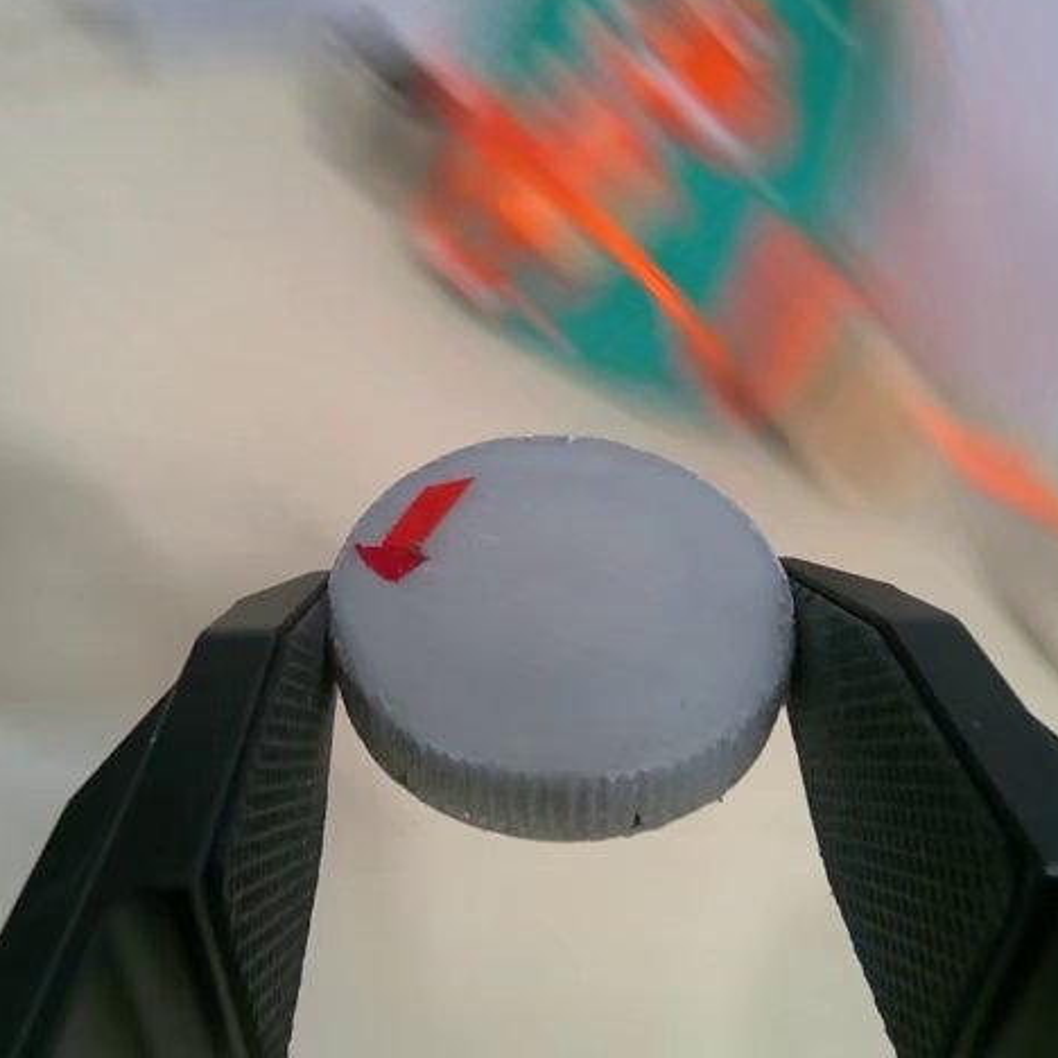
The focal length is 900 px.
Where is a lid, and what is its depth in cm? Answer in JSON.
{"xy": [561, 629], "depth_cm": 8.9}
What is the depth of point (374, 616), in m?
0.091
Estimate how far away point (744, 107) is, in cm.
46.8
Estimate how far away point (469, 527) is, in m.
0.100
